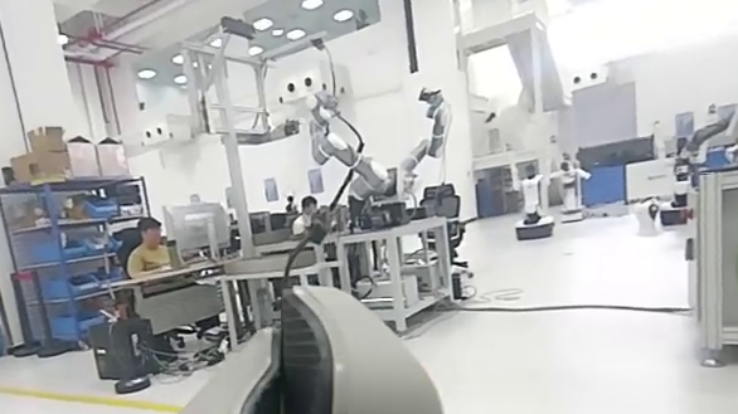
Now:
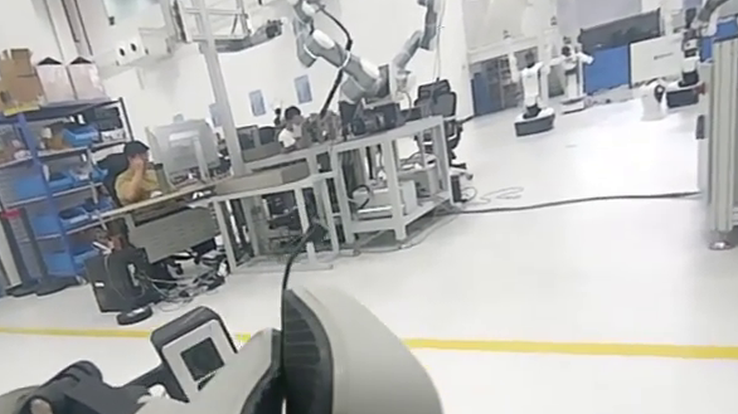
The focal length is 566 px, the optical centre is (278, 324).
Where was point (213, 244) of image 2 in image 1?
[217, 321]
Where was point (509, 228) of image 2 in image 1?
[507, 328]
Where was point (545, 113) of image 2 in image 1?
[545, 221]
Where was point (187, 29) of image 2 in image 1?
[211, 122]
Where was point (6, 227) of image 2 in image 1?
[17, 288]
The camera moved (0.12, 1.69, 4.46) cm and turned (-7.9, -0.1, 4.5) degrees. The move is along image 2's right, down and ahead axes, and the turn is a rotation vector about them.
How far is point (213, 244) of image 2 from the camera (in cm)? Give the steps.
Same point in image 1: (217, 321)
Lens distortion: small
With the camera's turn undone = (217, 321) rotated by (7.9, 0.1, -4.5) degrees = (214, 247)
Parallax in y = 247 − 244 = 3 px, too small to triangulate
Depth ≈ 434.8 cm
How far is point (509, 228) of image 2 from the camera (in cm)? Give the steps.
Same point in image 1: (507, 328)
Lens distortion: small
With the camera's turn undone = (507, 328) rotated by (7.9, 0.1, -4.5) degrees = (507, 231)
Parallax in y = 231 − 228 = 3 px, too small to triangulate
Depth ≈ 367.5 cm
